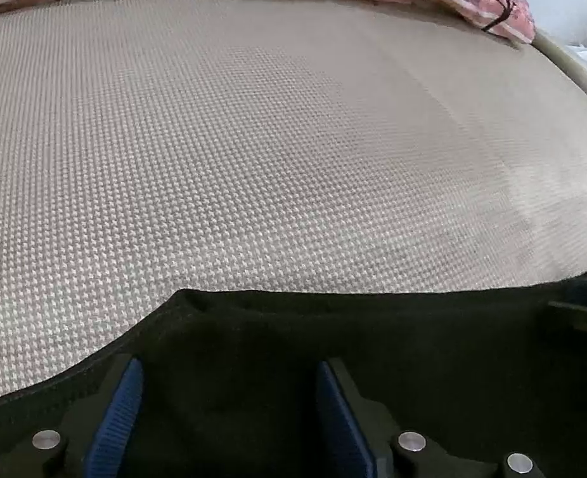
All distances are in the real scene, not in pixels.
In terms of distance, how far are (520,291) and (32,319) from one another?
0.218 meters

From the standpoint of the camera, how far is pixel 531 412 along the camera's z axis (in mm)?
140

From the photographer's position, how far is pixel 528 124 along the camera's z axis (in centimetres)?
30.2

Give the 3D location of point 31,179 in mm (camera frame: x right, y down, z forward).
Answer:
(-115, -28, 143)

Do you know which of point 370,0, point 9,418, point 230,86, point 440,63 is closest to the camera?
point 9,418

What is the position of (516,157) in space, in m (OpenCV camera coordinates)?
(0.171, -0.062, 0.256)

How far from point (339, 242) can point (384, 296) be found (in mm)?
30

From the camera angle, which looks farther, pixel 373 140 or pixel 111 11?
pixel 111 11

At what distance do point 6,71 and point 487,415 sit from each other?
12.54 inches

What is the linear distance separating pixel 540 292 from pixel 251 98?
0.621 feet

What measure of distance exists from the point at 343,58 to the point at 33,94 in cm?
20.9

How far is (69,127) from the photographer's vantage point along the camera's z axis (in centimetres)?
16.5

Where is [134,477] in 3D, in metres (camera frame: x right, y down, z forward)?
(-0.045, 0.071, 0.093)

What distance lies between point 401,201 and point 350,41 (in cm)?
16.7

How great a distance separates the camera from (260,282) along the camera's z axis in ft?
0.475

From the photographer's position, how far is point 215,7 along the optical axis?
270mm

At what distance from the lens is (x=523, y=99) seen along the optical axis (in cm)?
33.6

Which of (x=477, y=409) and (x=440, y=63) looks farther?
(x=440, y=63)

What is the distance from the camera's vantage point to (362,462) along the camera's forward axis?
7.4 cm

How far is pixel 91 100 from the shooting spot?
0.179 metres

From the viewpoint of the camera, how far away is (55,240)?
0.131 metres

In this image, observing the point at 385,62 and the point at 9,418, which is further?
the point at 385,62

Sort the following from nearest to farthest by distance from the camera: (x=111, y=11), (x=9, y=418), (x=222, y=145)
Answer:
(x=9, y=418), (x=222, y=145), (x=111, y=11)
